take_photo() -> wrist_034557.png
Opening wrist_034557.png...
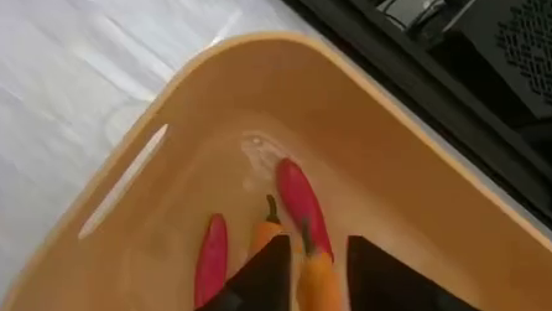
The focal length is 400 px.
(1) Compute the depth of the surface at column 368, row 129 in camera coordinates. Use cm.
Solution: 15.0cm.
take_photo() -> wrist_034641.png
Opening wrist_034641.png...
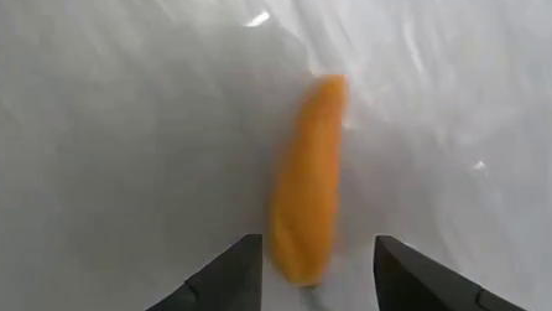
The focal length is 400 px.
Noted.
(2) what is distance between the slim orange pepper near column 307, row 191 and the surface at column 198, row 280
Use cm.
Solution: 4.1cm.
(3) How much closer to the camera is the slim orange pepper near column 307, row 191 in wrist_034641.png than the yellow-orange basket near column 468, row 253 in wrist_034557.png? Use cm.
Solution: 8.5cm.
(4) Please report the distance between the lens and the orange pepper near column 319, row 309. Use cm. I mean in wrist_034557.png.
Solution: 19.7cm.
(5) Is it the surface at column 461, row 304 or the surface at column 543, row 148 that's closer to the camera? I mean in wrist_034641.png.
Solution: The surface at column 461, row 304.
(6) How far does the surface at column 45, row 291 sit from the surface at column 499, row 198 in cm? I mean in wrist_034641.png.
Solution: 13.6cm.
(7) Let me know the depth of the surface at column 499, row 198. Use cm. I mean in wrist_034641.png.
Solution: 12.0cm.
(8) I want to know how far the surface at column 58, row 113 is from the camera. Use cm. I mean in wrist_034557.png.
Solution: 18.9cm.
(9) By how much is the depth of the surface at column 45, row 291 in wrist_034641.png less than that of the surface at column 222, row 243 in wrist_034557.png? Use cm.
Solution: 8.1cm.
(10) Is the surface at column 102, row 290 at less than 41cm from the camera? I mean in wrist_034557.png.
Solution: Yes.
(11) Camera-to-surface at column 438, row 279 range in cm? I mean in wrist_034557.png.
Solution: 21.1cm.
